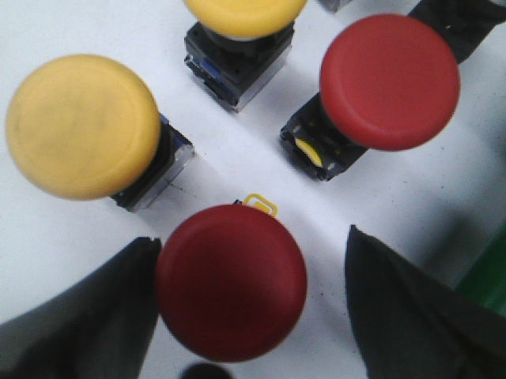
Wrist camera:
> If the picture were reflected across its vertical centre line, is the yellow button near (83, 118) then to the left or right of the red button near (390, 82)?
right
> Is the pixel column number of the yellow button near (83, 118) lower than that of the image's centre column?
yes
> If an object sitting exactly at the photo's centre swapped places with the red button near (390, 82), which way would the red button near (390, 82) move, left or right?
left
